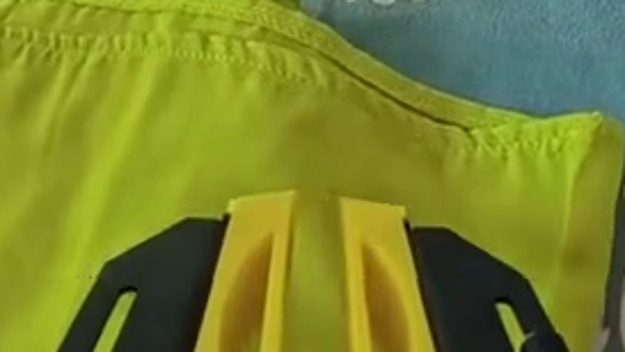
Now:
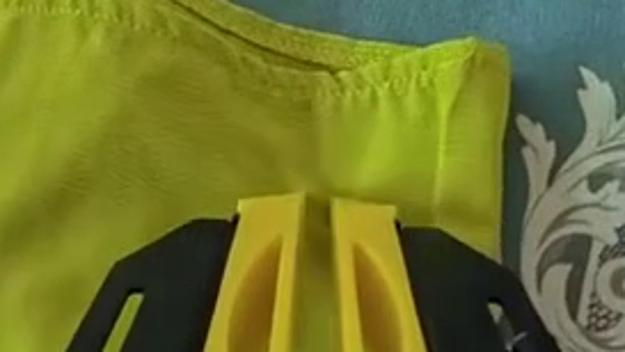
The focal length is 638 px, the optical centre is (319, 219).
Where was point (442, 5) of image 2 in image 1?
[562, 79]
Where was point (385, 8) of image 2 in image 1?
[511, 77]
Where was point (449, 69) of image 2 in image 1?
[577, 140]
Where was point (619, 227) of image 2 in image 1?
out of view
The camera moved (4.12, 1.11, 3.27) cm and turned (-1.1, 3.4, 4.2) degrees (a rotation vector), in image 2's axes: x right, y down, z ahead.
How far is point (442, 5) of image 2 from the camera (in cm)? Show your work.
Same point in image 1: (562, 79)
Lens distortion: too large to triangulate
Depth by eye ≈ 26.6 cm
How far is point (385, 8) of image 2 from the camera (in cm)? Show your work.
Same point in image 1: (511, 77)
Lens distortion: too large to triangulate
Depth by eye ≈ 27.0 cm
